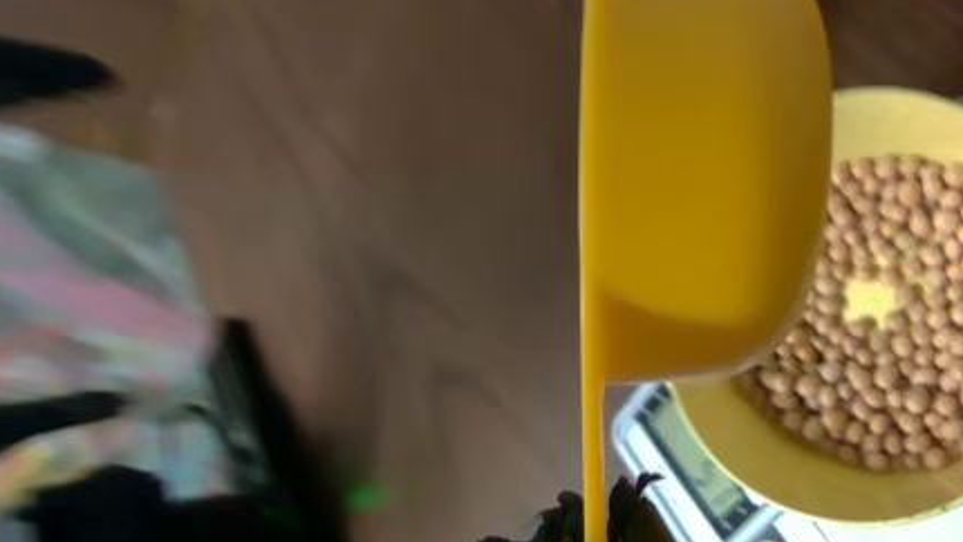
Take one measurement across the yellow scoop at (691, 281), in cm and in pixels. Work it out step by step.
Actual span ≈ 2.9 cm
Edge pixels: (581, 281), (807, 281)
Span in pixels = 807 - 581 = 226 px
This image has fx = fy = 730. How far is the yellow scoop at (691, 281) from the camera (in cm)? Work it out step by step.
Distance from the camera = focal length × actual span / span in pixels = 730 × 2.9 / 226 = 9.4 cm
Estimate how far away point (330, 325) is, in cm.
54.8
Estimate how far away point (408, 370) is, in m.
0.474
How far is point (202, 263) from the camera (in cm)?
72.5
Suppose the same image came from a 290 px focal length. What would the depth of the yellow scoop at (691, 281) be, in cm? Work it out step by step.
Distance from the camera = focal length × actual span / span in pixels = 290 × 2.9 / 226 = 3.7 cm
